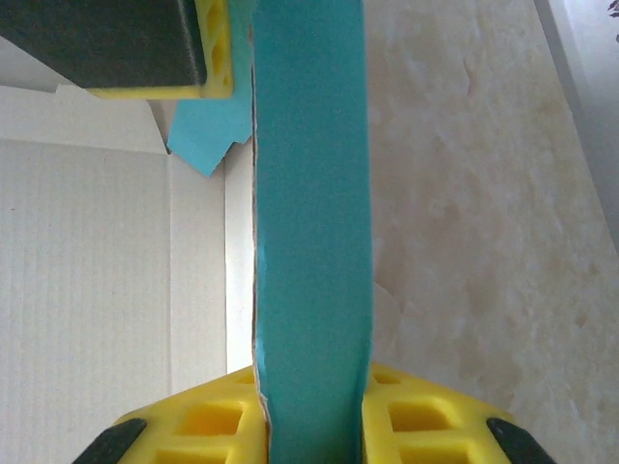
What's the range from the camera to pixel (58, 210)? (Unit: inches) Its depth is about 6.4 in.
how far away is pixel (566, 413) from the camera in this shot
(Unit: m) It's roughly 0.308 m from the lens.
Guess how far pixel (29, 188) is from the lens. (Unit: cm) I'd estimate 15.9 cm.
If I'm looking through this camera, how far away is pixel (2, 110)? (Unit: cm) About 15.7 cm from the camera.
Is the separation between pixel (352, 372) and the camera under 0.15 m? yep
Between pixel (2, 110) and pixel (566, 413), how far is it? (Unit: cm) Around 42.0 cm, point to point.
